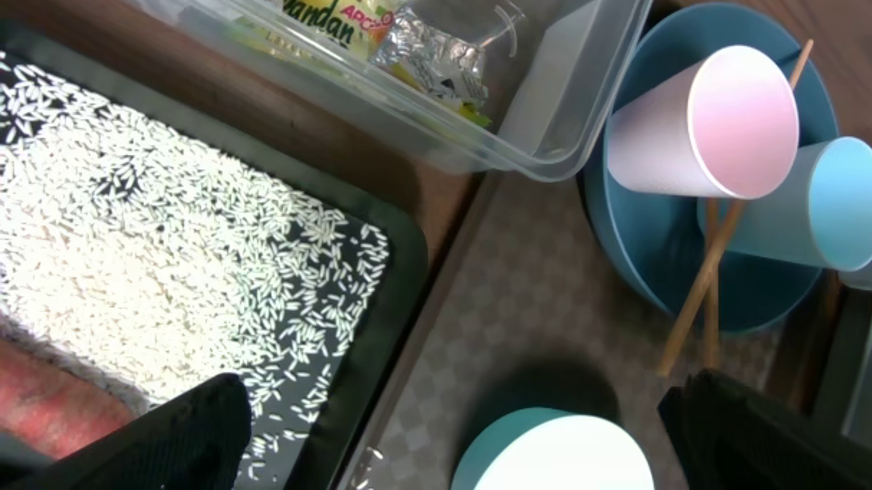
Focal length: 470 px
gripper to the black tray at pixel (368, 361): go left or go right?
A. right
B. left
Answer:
B
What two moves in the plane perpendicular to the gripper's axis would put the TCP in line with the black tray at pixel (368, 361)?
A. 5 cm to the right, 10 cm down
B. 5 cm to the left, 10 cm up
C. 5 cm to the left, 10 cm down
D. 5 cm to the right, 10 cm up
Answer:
C
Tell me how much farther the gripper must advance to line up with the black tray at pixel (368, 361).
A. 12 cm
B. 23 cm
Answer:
A
